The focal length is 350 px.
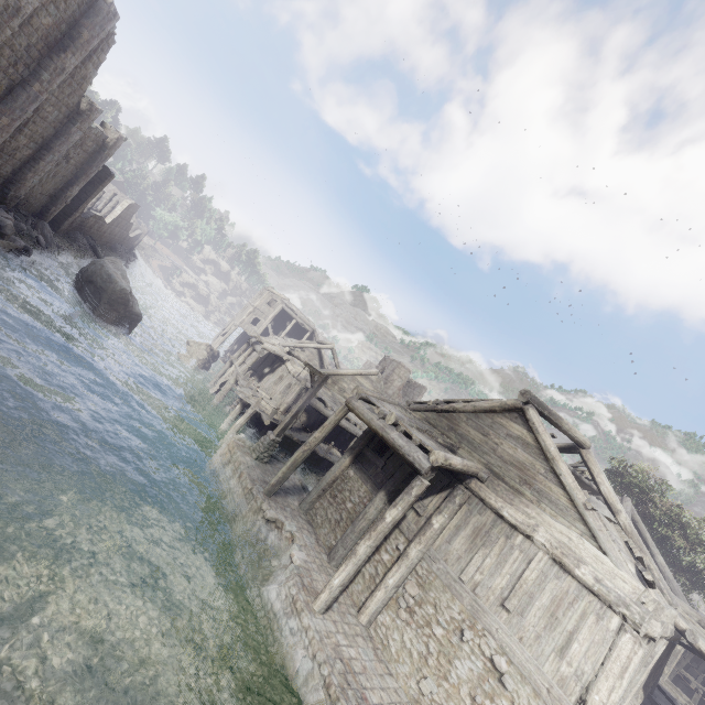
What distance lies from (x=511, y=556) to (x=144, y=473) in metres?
11.5

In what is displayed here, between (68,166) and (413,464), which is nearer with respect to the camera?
(413,464)

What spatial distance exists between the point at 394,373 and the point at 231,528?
31152 millimetres

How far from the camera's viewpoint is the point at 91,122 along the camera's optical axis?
77.0 feet

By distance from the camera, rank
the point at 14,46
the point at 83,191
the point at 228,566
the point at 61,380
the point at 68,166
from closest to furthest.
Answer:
1. the point at 228,566
2. the point at 61,380
3. the point at 14,46
4. the point at 68,166
5. the point at 83,191

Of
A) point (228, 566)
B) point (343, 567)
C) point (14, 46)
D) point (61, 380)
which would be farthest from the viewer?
point (14, 46)

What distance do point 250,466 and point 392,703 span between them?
8700 mm

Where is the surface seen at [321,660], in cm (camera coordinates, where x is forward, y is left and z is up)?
(802, 71, -701)

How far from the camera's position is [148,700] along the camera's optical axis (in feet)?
20.1

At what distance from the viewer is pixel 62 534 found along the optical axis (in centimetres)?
767

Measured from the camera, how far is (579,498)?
9.18 m

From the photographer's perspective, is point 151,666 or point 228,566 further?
point 228,566

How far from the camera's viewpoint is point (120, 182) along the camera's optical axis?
78062mm

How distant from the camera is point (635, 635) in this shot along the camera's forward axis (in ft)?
24.1

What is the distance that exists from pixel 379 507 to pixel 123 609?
761cm

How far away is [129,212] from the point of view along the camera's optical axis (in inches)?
1736

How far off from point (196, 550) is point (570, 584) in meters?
9.92

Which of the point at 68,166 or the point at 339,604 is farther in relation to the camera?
the point at 68,166

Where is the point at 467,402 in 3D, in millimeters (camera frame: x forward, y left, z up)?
(12891, -4210, -1833)

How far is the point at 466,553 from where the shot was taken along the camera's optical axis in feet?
33.3

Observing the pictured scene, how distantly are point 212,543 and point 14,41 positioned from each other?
2313cm

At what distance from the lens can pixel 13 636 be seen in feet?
18.4

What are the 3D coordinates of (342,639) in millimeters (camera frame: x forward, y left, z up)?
(9219, 274, -7505)
